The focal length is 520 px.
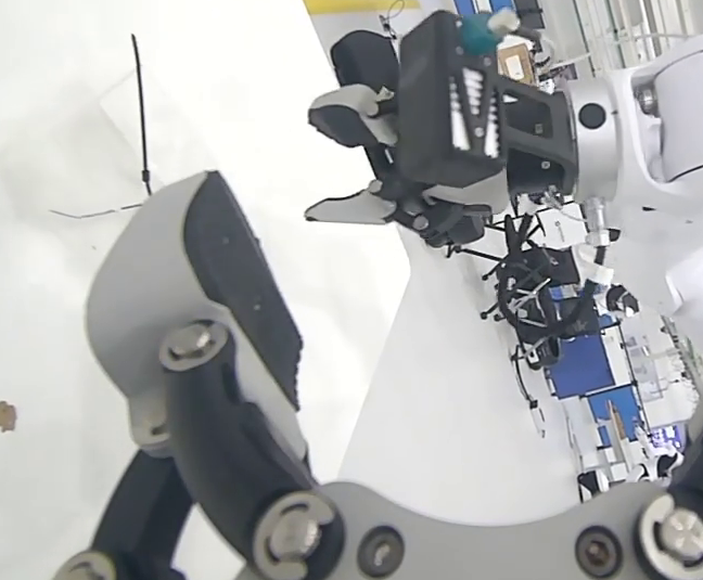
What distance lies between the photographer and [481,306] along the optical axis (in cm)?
389.1

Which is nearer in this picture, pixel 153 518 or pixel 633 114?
pixel 153 518

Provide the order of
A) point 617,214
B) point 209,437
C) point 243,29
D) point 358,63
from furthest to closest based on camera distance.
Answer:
point 358,63 > point 243,29 > point 617,214 > point 209,437

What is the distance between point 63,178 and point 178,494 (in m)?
0.288

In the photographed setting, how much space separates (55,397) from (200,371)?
25.5 cm

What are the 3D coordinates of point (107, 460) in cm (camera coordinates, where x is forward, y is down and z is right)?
(32.6, 8.6, -12.4)

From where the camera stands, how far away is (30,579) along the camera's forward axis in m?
0.279

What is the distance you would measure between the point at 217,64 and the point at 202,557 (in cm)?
38.2

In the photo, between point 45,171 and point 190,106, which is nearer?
point 45,171

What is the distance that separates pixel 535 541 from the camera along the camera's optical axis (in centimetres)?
6.2

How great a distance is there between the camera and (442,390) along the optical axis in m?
2.867

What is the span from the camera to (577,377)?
443.5 centimetres

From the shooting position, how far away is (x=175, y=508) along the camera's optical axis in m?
0.094

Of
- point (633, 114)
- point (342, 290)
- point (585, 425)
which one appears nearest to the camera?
point (633, 114)

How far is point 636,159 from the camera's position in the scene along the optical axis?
22.9cm

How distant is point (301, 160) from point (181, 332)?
52.0cm

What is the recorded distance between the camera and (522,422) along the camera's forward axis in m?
3.987

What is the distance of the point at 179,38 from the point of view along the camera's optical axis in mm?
444

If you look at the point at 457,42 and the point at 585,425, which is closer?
the point at 457,42

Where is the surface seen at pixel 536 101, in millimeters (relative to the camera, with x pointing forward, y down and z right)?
(234, -91, 88)

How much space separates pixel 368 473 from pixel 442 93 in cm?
203.2

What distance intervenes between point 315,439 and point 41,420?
24.4 cm

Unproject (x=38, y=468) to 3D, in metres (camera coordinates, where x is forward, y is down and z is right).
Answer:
(0.293, 0.080, -0.141)
